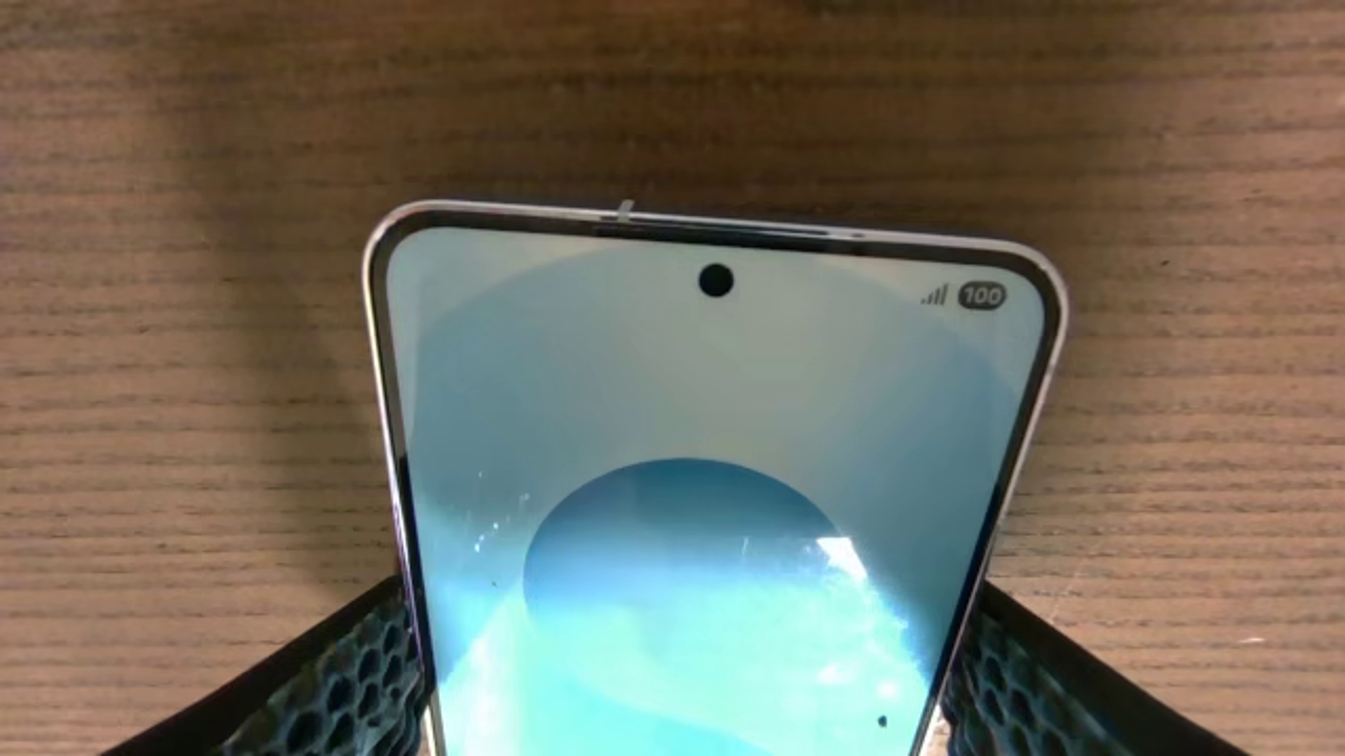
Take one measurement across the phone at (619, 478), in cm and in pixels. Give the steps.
Actual size ~ 6.9 cm
Endpoints: (391, 478), (1014, 478)
Size in the image = 1014 - 391 = 623 px
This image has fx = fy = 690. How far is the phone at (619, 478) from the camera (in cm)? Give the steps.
Distance = focal length * actual size / size in the image = 690 * 6.9 / 623 = 7.6 cm
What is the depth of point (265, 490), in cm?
8.5
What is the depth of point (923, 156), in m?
0.067
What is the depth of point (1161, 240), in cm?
7.0
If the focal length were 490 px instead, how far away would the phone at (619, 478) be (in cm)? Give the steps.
Distance = focal length * actual size / size in the image = 490 * 6.9 / 623 = 5.4 cm
